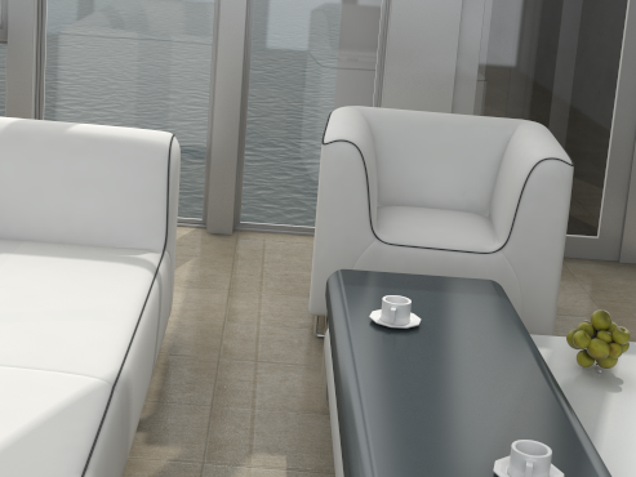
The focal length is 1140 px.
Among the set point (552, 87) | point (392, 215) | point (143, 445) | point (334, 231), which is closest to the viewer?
point (143, 445)

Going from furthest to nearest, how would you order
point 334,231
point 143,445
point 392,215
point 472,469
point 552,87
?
1. point 552,87
2. point 392,215
3. point 334,231
4. point 143,445
5. point 472,469

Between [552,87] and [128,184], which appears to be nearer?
[128,184]

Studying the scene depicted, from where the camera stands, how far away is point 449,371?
2741mm

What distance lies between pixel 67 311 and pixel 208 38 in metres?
2.32

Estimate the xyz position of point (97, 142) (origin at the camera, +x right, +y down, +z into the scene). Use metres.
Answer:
(-0.69, -0.30, 3.53)

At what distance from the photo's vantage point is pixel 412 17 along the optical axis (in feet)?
15.9

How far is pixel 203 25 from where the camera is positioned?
195 inches

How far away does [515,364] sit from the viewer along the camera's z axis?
283 cm

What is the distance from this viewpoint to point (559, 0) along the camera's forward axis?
4882 millimetres

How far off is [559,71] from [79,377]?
10.0ft

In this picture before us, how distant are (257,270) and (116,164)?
124 cm

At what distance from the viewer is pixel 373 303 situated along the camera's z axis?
125 inches

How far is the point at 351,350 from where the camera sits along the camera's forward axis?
2828mm

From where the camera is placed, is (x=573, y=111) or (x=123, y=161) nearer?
(x=123, y=161)

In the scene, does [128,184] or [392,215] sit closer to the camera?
[128,184]

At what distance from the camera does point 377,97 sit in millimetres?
5053

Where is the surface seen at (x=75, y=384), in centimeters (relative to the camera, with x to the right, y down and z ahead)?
(-53, 32, 251)

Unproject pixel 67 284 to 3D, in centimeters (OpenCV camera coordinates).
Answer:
(-68, 13, 311)

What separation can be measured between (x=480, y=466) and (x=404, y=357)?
54 cm

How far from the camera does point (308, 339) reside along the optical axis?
155 inches

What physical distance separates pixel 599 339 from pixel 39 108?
9.53 feet

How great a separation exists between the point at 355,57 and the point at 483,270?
1.52 m
